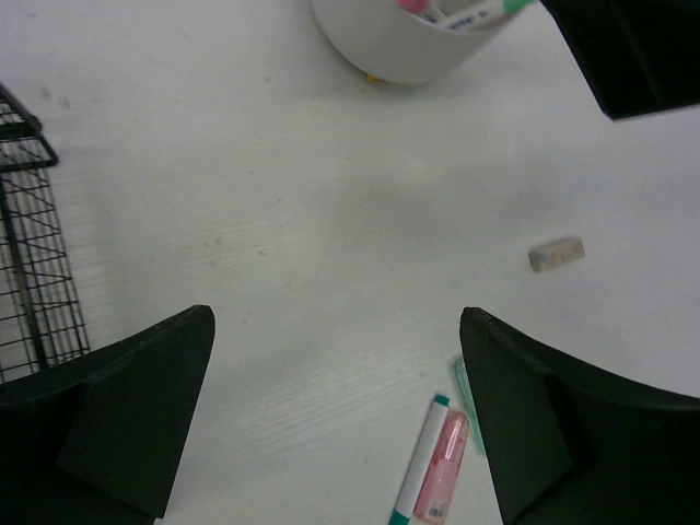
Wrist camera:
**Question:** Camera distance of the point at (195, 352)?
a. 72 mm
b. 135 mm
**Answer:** b.

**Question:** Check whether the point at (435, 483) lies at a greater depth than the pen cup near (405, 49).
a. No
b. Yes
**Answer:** b.

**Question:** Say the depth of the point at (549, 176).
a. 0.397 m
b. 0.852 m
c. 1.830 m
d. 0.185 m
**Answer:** a.

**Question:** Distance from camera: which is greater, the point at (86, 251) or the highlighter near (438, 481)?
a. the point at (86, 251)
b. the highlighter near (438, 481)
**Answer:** b.

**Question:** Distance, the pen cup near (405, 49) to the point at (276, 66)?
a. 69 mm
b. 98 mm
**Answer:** b.

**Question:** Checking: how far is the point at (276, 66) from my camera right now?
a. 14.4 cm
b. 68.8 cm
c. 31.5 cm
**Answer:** c.

